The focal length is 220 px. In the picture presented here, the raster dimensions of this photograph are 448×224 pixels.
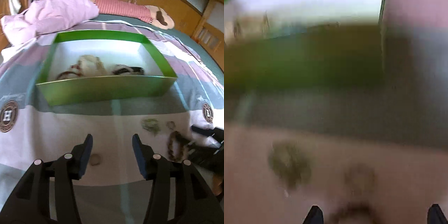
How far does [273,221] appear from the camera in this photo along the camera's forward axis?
0.143 metres

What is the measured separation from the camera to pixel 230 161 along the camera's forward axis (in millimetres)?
181

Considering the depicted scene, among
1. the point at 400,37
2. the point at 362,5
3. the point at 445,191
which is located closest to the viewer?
the point at 445,191

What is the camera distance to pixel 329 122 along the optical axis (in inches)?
7.05

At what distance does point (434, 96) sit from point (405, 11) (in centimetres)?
14.4

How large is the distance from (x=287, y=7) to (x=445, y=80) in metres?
0.260

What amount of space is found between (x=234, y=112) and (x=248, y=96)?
0.022 meters

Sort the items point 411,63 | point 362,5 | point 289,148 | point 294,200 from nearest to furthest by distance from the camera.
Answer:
point 294,200, point 289,148, point 411,63, point 362,5

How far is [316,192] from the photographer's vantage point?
149 mm

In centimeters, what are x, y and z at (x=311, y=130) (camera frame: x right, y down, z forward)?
(-2.0, 1.4, 17.9)

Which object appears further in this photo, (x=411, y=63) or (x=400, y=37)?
(x=400, y=37)

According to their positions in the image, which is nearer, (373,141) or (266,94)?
(373,141)

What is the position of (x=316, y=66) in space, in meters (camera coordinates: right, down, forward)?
(-0.017, -0.037, 0.172)

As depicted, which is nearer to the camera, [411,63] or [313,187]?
[313,187]

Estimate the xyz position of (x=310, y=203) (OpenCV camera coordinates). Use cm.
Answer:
(-2.0, 6.4, 14.6)

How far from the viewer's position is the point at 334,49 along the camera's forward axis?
15.4 centimetres

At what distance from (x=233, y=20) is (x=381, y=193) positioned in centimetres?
28.0

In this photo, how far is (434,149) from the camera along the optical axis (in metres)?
0.147

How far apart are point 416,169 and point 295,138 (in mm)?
99

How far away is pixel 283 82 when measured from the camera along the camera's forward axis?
195 mm

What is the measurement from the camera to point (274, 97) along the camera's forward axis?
20.8 cm

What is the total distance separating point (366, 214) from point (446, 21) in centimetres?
24.0

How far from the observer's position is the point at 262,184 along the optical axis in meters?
0.162
